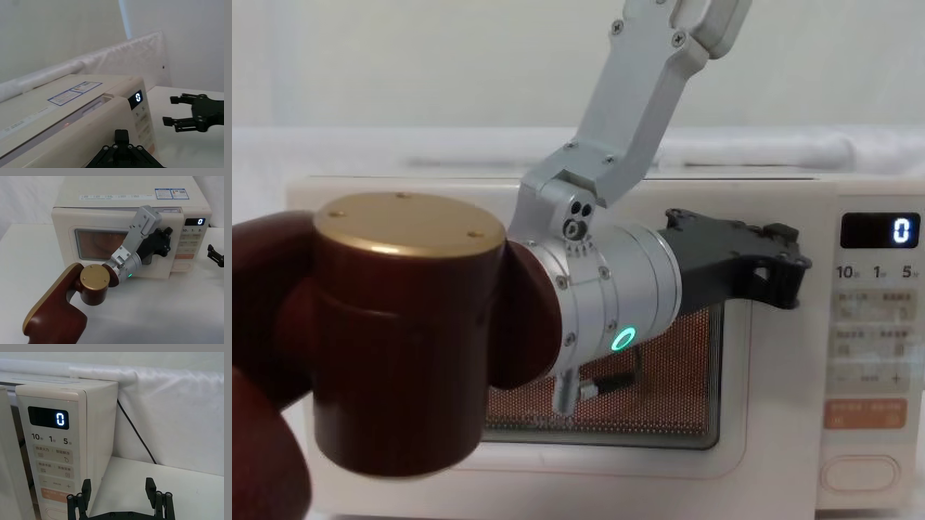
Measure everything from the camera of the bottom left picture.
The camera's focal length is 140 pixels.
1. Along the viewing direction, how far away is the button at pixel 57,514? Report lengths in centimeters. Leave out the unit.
23.8
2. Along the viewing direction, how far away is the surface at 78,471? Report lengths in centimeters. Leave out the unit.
19.0
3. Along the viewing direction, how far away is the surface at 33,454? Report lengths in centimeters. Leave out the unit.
19.3
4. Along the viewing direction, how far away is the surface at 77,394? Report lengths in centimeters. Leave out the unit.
15.0
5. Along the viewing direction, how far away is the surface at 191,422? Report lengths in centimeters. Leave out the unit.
39.2
